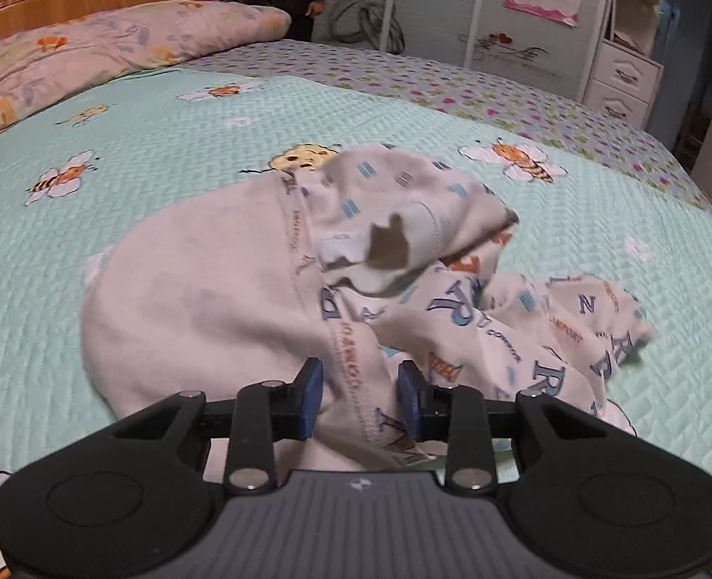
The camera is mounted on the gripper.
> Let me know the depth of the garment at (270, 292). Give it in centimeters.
16.7
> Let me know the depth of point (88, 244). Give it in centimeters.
29.2
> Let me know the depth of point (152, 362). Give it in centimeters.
14.5
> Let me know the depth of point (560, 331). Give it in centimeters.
19.2
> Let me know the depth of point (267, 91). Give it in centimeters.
67.8
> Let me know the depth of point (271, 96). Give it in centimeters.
65.3
